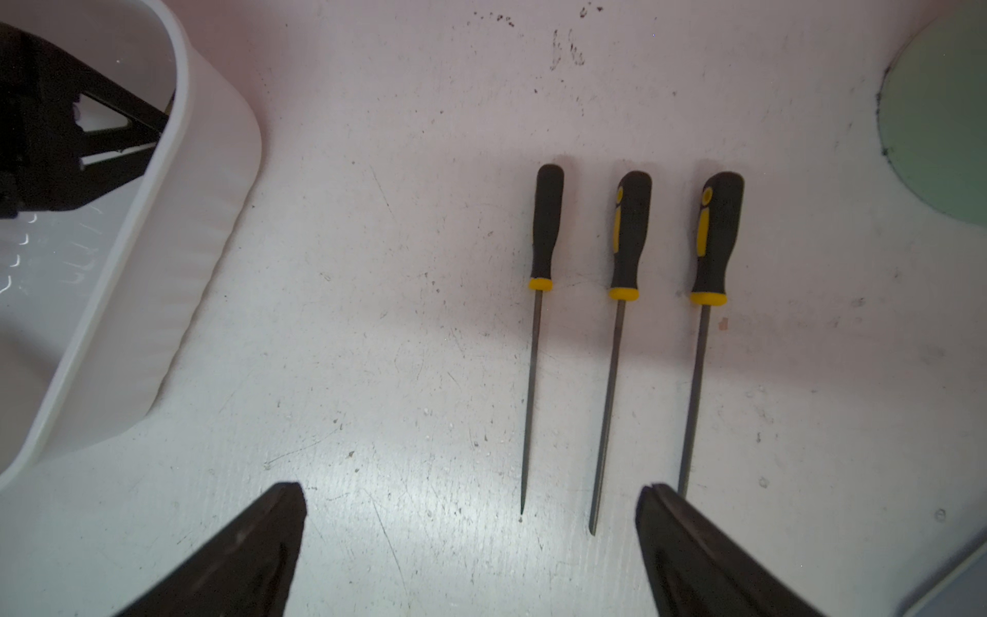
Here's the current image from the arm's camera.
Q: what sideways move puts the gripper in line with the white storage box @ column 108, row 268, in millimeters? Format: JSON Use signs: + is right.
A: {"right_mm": -173}
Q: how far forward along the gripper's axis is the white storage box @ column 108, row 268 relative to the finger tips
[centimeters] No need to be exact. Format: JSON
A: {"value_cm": 9}
